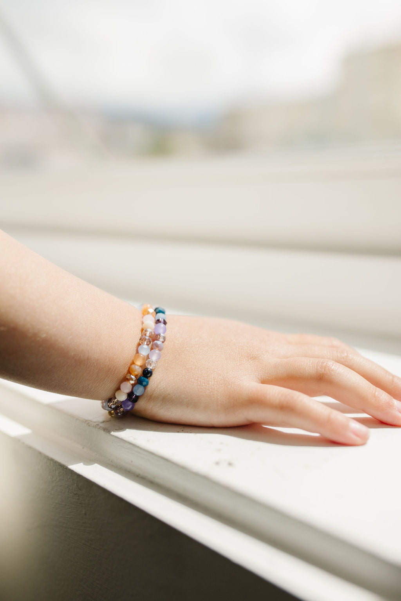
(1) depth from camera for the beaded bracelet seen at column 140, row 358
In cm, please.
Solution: 21.7 centimetres or so.
